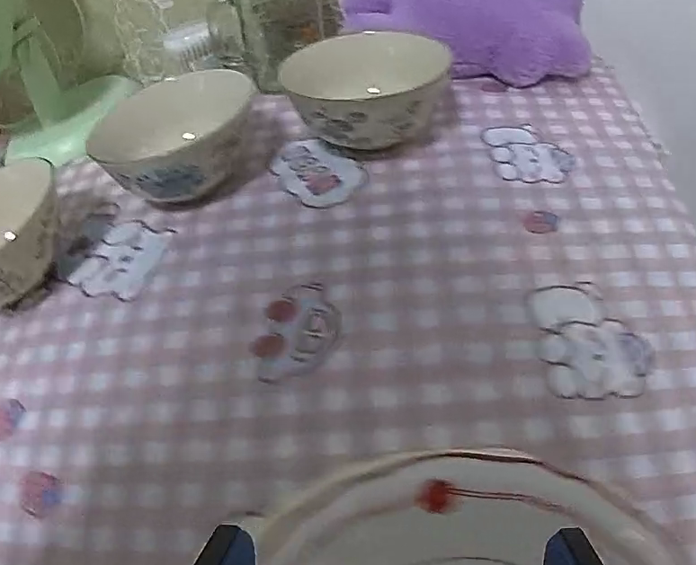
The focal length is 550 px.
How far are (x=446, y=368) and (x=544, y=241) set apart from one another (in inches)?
4.56

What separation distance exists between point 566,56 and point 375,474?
16.66 inches

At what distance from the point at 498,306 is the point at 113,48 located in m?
0.549

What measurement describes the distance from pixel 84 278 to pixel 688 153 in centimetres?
68.0

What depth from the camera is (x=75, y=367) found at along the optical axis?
12.40 inches

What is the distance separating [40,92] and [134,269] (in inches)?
11.99

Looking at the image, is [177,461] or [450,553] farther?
[177,461]

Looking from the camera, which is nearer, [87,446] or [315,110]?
[87,446]

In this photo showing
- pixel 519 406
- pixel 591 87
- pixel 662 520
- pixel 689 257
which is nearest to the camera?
pixel 662 520

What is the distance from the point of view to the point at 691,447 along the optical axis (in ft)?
0.741

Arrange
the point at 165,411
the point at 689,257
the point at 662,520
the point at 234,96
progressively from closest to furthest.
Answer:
the point at 662,520 → the point at 165,411 → the point at 689,257 → the point at 234,96

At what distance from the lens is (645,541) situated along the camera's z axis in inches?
6.07

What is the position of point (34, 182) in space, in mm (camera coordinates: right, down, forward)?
(-233, -85, 366)

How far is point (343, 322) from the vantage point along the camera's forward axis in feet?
1.006

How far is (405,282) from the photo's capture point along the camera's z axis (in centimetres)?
32.1

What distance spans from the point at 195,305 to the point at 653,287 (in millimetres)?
277

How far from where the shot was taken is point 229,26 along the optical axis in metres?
0.466

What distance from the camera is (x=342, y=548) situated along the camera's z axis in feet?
0.579

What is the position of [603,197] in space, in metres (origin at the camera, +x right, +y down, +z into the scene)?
(0.175, -0.066, 0.357)

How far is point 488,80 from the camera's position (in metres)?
0.485

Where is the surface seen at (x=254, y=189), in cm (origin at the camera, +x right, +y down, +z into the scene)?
(-6.9, -7.1, 40.5)

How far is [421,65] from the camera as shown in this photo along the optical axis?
400 mm

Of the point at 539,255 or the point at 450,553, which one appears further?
the point at 539,255
